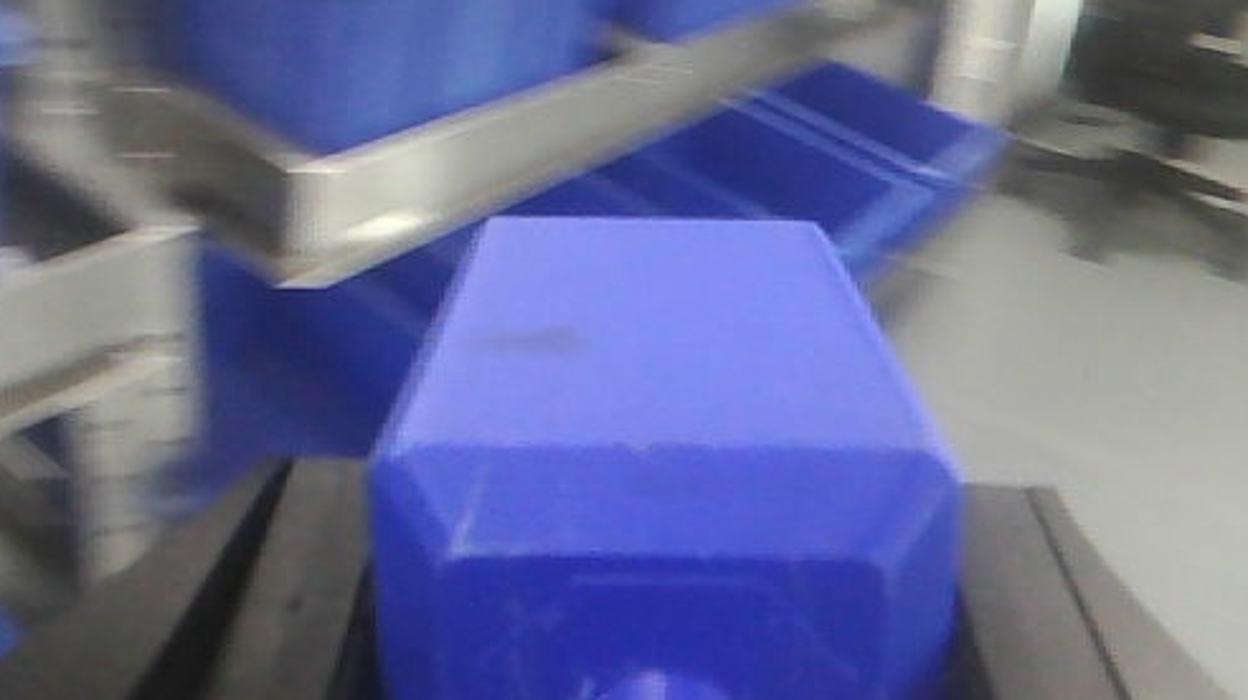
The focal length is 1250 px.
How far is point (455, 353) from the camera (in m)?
0.106
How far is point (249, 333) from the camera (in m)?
1.600
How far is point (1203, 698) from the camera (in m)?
0.084
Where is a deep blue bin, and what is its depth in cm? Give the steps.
Location: (665, 493)
Endpoints: (377, 569), (953, 576)
Span in pixels = sqrt((953 - 377)^2 + (576 - 569)^2) = 576 px
Real span: about 4.3 cm
Depth = focal length * real span / span in pixels = 1250 * 4.3 / 576 = 9.3 cm
